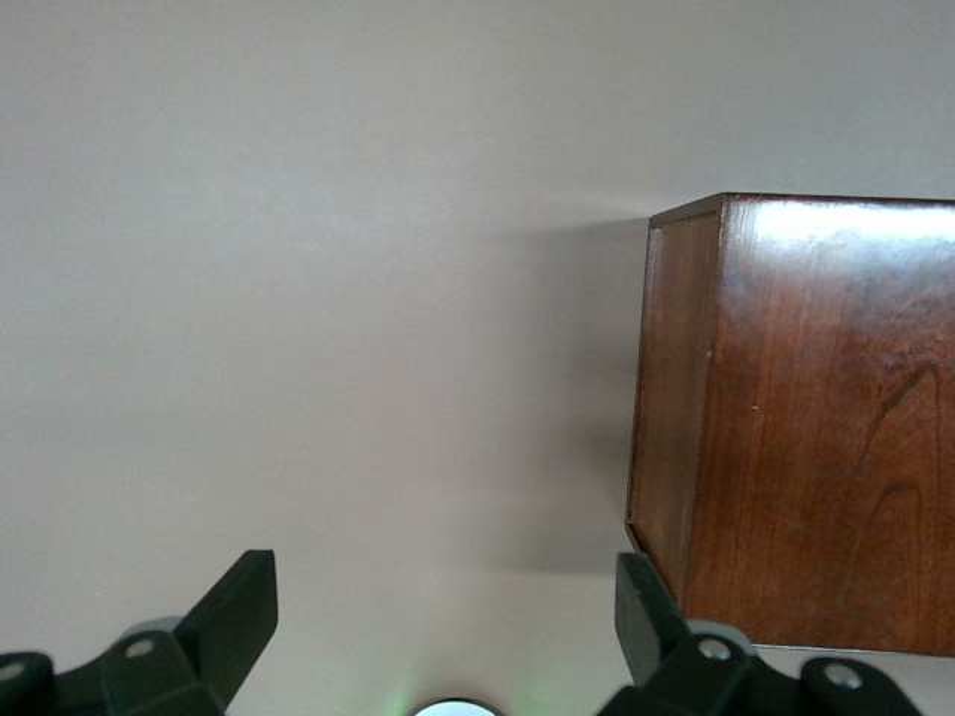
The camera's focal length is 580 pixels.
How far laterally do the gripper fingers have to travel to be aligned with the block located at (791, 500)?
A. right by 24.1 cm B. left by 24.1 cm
A.
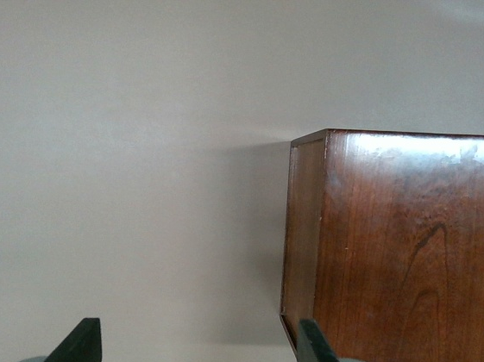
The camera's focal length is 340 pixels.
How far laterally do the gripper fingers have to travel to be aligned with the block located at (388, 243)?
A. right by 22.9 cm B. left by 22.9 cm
A.
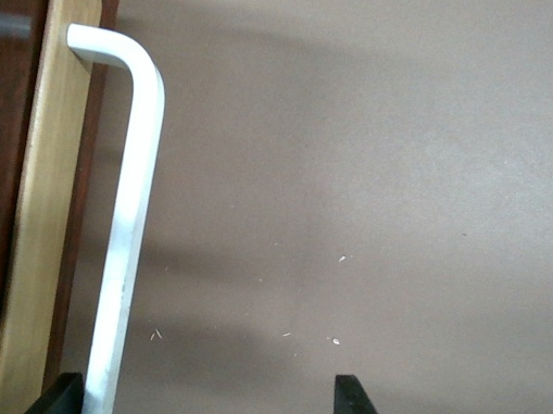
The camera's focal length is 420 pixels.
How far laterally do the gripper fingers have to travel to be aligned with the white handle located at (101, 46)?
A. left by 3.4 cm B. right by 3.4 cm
A.
